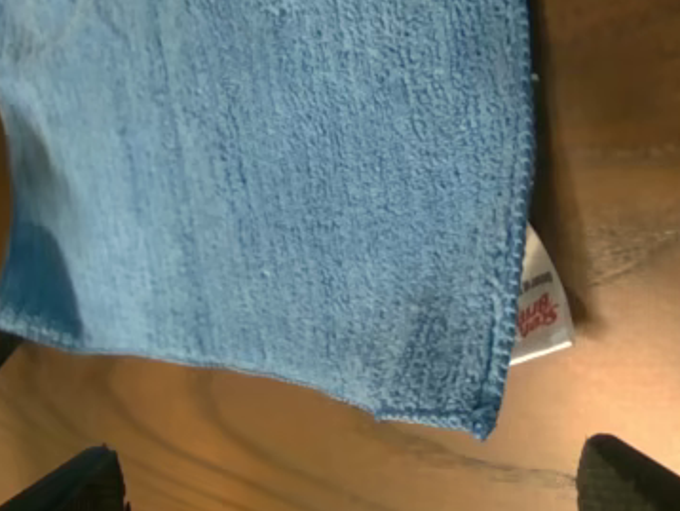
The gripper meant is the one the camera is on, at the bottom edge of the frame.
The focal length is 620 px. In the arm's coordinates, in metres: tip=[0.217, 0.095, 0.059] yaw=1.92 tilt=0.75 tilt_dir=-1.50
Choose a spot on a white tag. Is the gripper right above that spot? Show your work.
White tag: at (544, 318)
Spot straight below the gripper: (512, 375)
Gap right in the picture ≈ 0.000 m
Gap up in the picture ≈ 0.009 m
Picture right, in the arm's axes = (cos(yaw), sin(yaw)) = (cos(1.92), sin(1.92)) = (-0.342, 0.940)
Picture up, in the arm's axes = (-sin(yaw), cos(yaw)) = (-0.940, -0.342)
Move = gap right × picture right + gap up × picture up = 0.000 × (-0.342, 0.940) + 0.009 × (-0.940, -0.342) = (-0.008, -0.003) m
Target = tip + move = (0.217, 0.095) + (-0.008, -0.003) = (0.209, 0.092) m
Distance to move = √((-0.008)² + (-0.003)²) = 0.009 m
Lined up (within 0.02 m)? 0.009 < 0.02, so yes
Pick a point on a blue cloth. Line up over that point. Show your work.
Blue cloth: at (261, 73)
Spot straight below the gripper: (512, 375)
Gap right in the picture ≈ -0.097 m
Gap up in the picture ≈ 0.068 m
Picture right, in the arm's axes = (cos(yaw), sin(yaw)) = (cos(1.92), sin(1.92)) = (-0.342, 0.940)
Picture up, in the arm's axes = (-sin(yaw), cos(yaw)) = (-0.940, -0.342)
Move = gap right × picture right + gap up × picture up = -0.097 × (-0.342, 0.940) + 0.068 × (-0.940, -0.342) = (-0.031, -0.114) m
Target = tip + move = (0.217, 0.095) + (-0.031, -0.114) = (0.186, -0.019) m
Distance to move = √((-0.031)² + (-0.114)²) = 0.118 m
Already lined up (within 0.02 m)? 0.118 ≥ 0.02, so no
